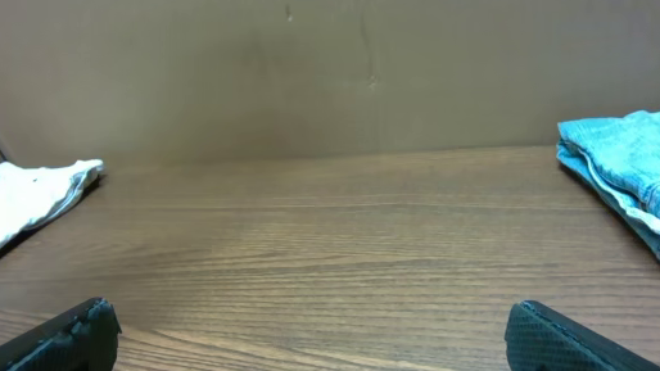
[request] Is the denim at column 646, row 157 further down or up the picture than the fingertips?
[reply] up
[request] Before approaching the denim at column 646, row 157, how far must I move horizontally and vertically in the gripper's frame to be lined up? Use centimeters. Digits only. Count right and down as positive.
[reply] (+30, +7)
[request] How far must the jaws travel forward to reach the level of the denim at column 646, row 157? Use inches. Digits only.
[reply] 11
